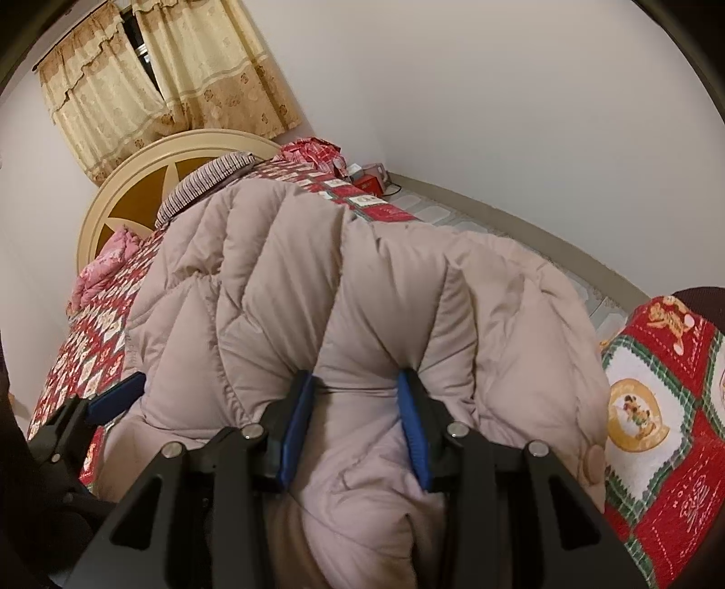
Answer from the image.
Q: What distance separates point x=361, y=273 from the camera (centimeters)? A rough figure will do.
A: I'd estimate 12 centimeters.
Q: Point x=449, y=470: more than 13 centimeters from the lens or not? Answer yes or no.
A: No
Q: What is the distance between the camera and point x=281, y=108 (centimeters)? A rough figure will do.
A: Estimated at 136 centimeters.
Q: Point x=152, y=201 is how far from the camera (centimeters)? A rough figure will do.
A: It's about 134 centimeters away.
